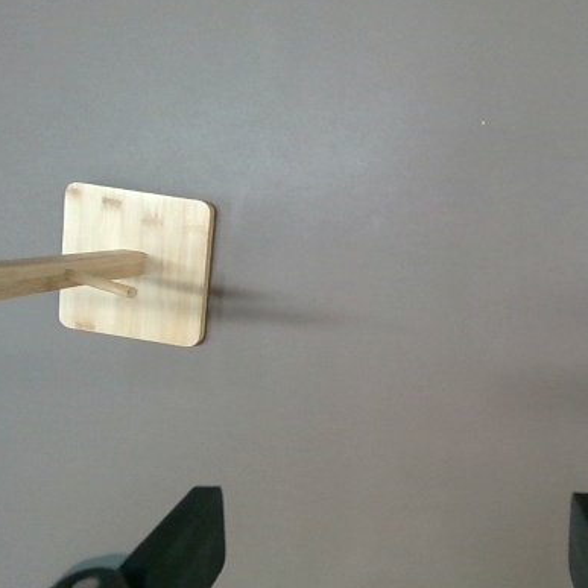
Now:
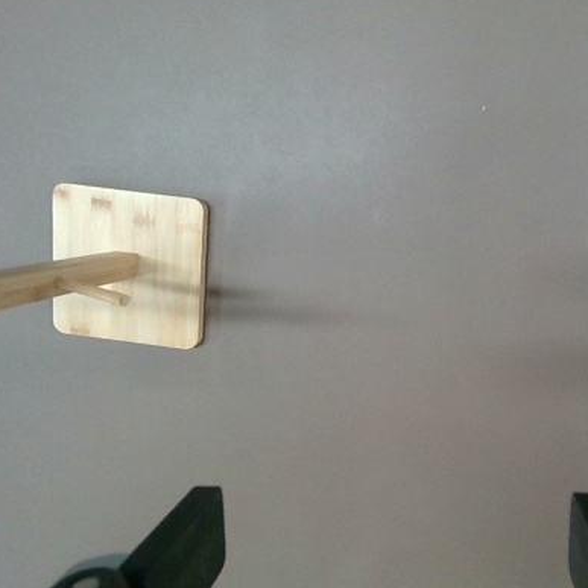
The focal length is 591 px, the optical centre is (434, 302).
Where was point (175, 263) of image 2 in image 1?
[180, 263]
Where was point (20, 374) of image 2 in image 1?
[24, 367]
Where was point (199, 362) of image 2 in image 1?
[200, 360]
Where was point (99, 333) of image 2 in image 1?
[103, 329]
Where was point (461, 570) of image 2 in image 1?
[449, 574]
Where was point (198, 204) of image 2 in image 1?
[205, 206]
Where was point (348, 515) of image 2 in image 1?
[340, 516]
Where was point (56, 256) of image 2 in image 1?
[66, 251]
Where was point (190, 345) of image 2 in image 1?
[191, 343]
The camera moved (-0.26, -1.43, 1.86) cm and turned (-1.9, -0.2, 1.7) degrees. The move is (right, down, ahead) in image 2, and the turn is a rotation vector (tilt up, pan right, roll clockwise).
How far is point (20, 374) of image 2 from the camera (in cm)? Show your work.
Same point in image 1: (24, 367)
Lens distortion: small
Without the rotation = (24, 367) rotated by (1.9, 0.2, -1.7) degrees = (30, 359)
Shift in y = 359 - 374 = -15 px
Pixels from centre = 359 - 302 = 57 px
Depth = (focal length * move down - pixels from centre * move ahead) / shift = (591 * (-1.43) - 57 * 1.86) / (-15) = (-845.13 - 106.02) / (-15) = -951.15 / (-15) = 63.4 cm
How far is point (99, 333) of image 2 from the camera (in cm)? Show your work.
Same point in image 1: (103, 329)
Lens distortion: small
Without the rotation = (103, 329) rotated by (1.9, 0.2, -1.7) degrees = (107, 319)
Shift in y = 319 - 333 = -14 px
Pixels from centre = 319 - 302 = 17 px
Depth = (focal length * move down - pixels from centre * move ahead) / shift = (591 * (-1.43) - 17 * 1.86) / (-14) = (-845.13 - 31.62) / (-14) = -876.75 / (-14) = 62.6 cm
